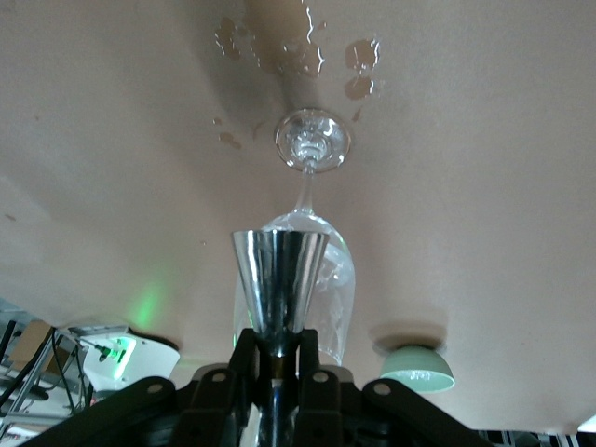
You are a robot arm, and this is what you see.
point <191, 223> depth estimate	44.1 cm
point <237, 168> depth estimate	36.2 cm
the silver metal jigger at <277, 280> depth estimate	13.5 cm
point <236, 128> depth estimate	32.3 cm
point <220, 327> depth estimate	69.2 cm
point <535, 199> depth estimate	35.5 cm
